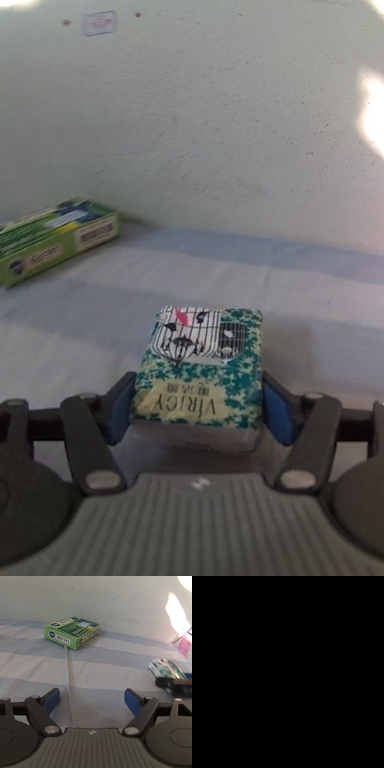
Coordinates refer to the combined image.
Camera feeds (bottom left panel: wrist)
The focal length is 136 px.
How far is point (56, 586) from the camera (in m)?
0.308
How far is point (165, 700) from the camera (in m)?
0.185
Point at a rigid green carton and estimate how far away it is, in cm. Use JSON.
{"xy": [72, 632], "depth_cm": 25.4}
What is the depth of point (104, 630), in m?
0.380
